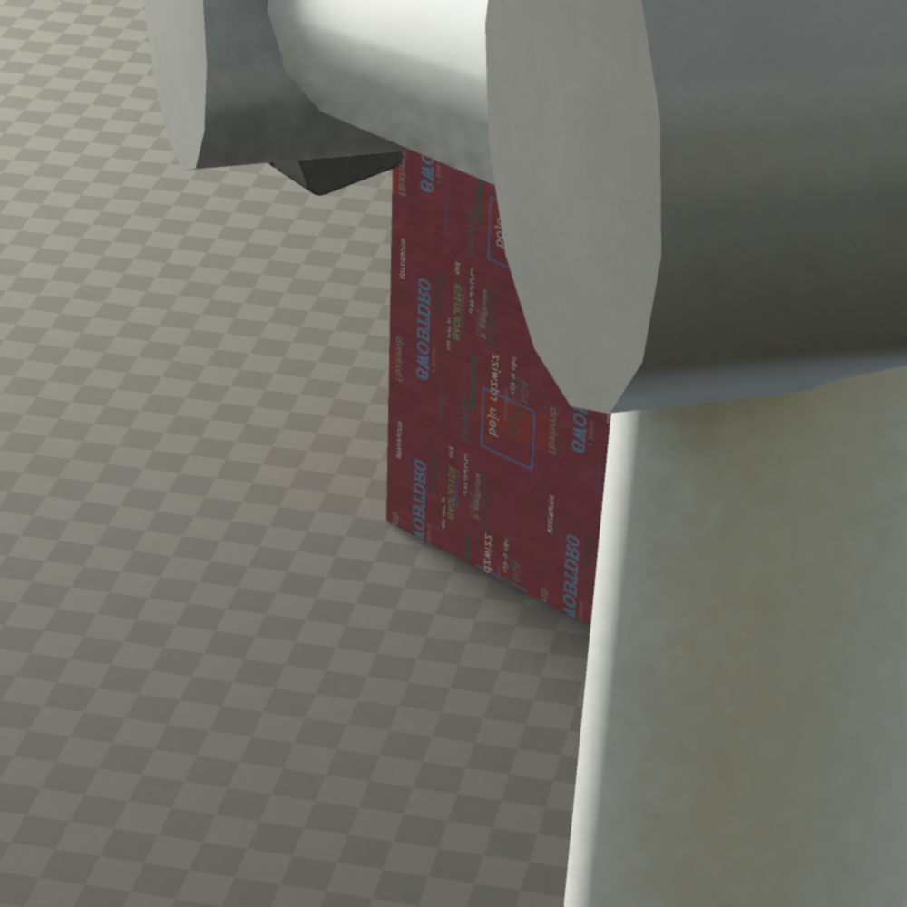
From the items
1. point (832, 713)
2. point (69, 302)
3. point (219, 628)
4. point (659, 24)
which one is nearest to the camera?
point (659, 24)

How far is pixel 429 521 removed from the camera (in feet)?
3.57

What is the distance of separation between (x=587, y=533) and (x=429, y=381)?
0.283 ft

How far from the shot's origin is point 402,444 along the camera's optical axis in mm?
1082

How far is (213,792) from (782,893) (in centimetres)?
47.3

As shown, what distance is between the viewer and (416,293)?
3.429 ft

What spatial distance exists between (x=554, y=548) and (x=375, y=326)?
237 mm

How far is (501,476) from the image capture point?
3.442ft

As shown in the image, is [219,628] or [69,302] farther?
[69,302]

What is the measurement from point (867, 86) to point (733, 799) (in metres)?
0.14

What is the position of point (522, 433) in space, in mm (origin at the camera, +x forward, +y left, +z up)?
(1032, -25, 7)

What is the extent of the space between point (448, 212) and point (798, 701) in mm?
561

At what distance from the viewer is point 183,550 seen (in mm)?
1084

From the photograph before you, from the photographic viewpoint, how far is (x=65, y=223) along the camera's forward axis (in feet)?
4.37

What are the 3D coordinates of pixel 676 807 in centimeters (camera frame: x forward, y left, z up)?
(49.6, -3.9, -6.2)

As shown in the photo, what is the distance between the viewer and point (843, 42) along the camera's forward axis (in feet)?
1.32

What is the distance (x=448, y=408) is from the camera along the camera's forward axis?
105.6 centimetres

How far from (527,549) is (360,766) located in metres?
0.13

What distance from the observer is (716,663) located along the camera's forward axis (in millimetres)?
476

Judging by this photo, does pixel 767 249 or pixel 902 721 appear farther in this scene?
pixel 902 721

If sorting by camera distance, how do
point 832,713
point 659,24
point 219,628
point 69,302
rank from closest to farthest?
point 659,24, point 832,713, point 219,628, point 69,302

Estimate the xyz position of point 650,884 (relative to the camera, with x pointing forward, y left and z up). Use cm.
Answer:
(50.9, -3.6, -7.8)
